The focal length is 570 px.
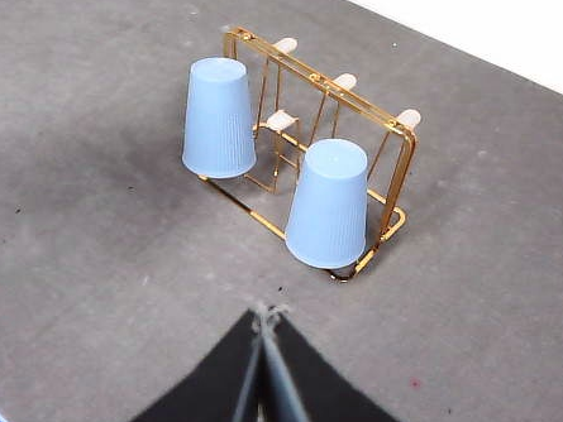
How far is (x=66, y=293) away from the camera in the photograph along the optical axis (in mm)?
562

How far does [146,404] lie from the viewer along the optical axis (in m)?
0.503

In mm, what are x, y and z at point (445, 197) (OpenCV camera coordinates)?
(195, -16, 684)

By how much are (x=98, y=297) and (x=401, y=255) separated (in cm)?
32.2

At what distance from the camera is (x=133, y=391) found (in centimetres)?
51.0

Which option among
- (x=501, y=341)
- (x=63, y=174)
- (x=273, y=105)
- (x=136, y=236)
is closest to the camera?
(x=501, y=341)

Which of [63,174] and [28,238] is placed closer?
[28,238]

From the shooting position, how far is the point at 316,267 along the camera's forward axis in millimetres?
560

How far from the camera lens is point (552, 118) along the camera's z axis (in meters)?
0.788

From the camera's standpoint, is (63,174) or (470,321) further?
(63,174)

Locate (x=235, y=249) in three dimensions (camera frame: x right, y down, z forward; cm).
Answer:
(-4.9, 4.2, 61.4)

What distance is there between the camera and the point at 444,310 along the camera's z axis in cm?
58.9

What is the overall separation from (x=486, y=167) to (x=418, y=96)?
14.4 centimetres

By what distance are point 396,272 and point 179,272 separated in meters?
0.231

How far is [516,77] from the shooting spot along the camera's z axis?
83.8 centimetres

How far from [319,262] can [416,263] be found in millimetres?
128

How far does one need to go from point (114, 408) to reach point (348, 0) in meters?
0.719

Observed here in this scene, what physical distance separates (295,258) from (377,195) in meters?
0.137

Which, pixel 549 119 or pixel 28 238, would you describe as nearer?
pixel 28 238

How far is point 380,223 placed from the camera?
64.9 cm

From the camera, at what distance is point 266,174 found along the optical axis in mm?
682

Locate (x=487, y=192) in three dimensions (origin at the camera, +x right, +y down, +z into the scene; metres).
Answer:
(0.247, -0.022, 0.693)

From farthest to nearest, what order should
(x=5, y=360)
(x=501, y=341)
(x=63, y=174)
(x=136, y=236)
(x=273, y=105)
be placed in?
(x=273, y=105) → (x=63, y=174) → (x=136, y=236) → (x=501, y=341) → (x=5, y=360)
